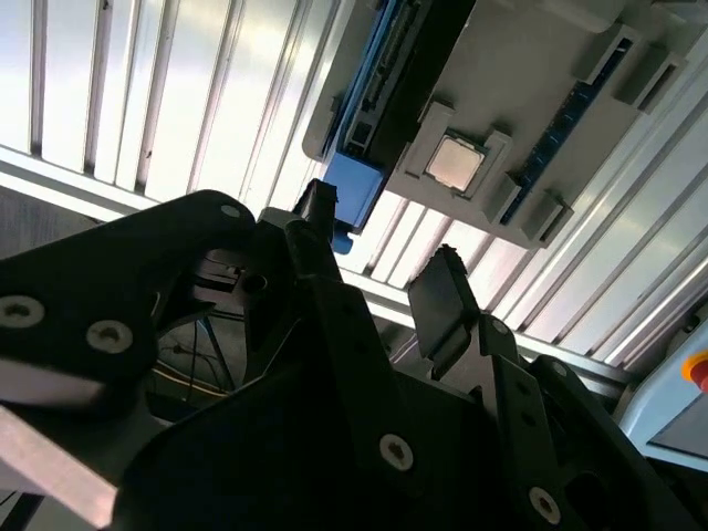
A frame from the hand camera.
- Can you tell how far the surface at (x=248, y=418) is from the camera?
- Looks like 0.067 meters.
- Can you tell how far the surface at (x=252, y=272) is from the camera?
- Looks like 0.102 meters.
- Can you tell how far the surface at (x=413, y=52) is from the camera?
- Looks like 0.155 meters.
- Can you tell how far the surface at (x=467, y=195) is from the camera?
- Looks like 0.328 meters.
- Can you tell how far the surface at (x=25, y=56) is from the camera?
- Looks like 0.302 meters.
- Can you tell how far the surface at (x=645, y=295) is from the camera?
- Looks like 0.394 meters.
